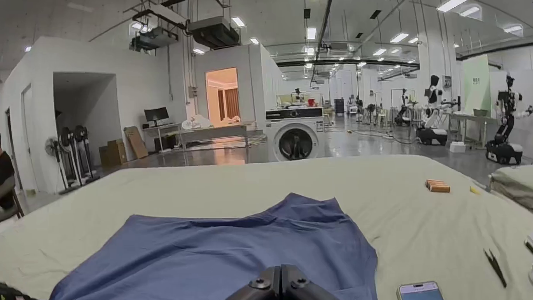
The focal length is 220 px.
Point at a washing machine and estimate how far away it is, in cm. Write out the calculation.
Position in the image: (293, 128)
Endpoints: (266, 134), (323, 132)
Apparent span = √((323 − 266)² + (134 − 132)²) = 57 px
Physical span ≈ 59.4 cm
Distance = focal length × physical span / apparent span = 220 × 59.4 / 57 = 229.3 cm
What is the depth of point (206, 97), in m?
7.042
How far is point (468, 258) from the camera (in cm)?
32.5
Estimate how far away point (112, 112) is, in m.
4.543
